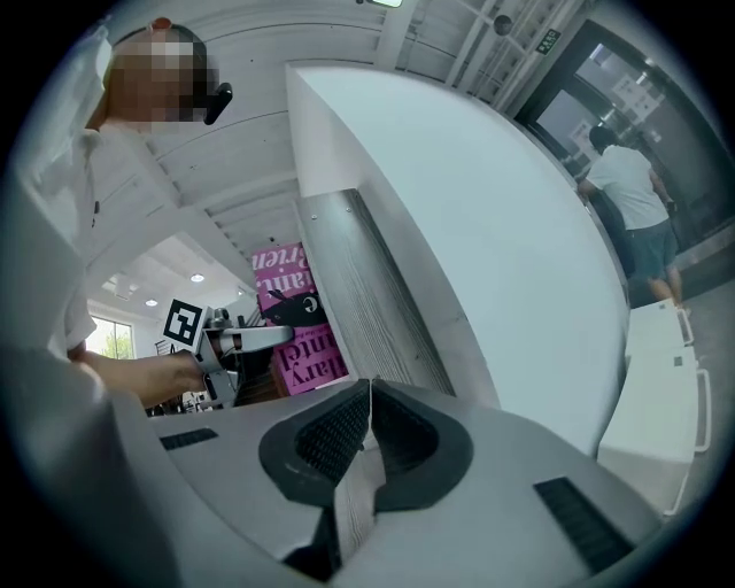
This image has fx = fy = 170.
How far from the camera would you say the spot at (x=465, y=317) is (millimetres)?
171 millimetres
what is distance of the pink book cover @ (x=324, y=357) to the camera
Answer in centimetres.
25.8 centimetres
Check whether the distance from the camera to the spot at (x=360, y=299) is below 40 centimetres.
yes
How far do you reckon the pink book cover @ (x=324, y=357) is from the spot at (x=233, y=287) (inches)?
305.7 inches
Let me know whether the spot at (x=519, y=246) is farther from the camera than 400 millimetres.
no
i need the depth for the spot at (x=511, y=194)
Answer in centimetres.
25.8 centimetres
